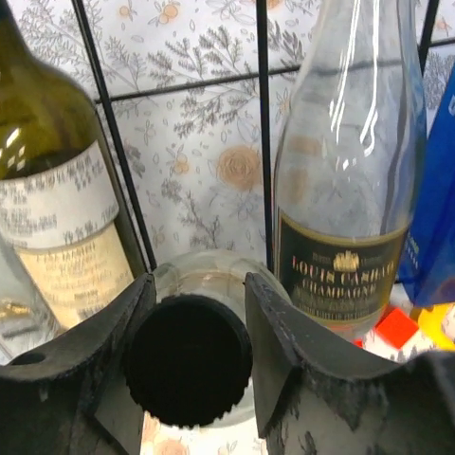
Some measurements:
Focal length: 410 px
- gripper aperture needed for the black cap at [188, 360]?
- 2.9 cm
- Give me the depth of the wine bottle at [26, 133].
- 18.5 cm
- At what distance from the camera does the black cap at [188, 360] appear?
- 9.3 cm
